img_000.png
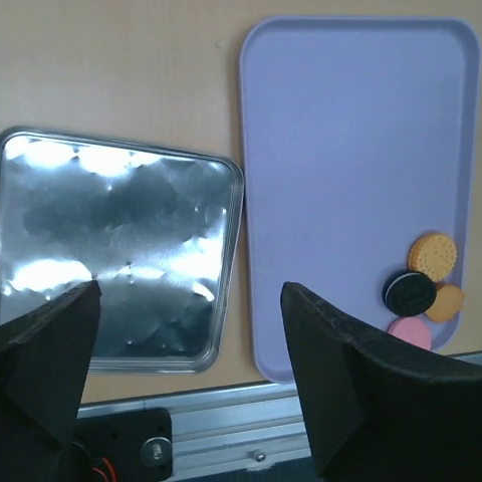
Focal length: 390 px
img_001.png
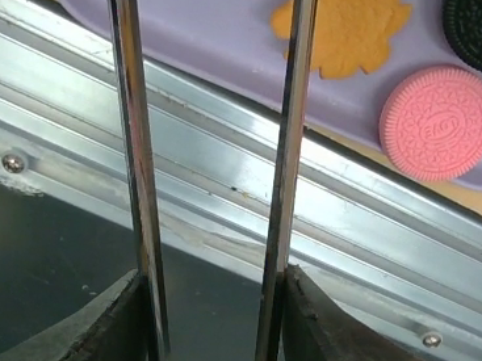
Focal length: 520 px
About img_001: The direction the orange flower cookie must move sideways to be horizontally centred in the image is left.
